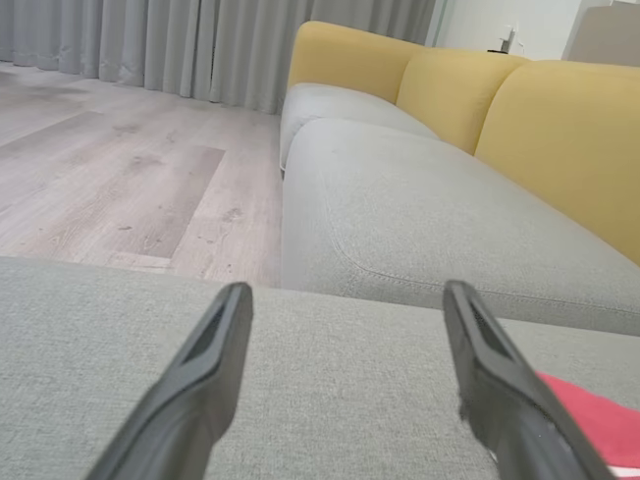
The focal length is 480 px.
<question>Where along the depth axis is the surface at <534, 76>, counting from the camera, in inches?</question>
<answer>About 53.4 inches</answer>
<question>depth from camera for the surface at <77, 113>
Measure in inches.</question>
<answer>About 93.2 inches</answer>
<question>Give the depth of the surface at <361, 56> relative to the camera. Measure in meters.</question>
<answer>About 2.673 meters</answer>
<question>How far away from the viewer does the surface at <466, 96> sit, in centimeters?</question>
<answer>About 172.0 centimeters</answer>
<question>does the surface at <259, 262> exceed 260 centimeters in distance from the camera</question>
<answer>No</answer>
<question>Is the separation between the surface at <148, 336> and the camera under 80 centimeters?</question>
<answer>Yes</answer>
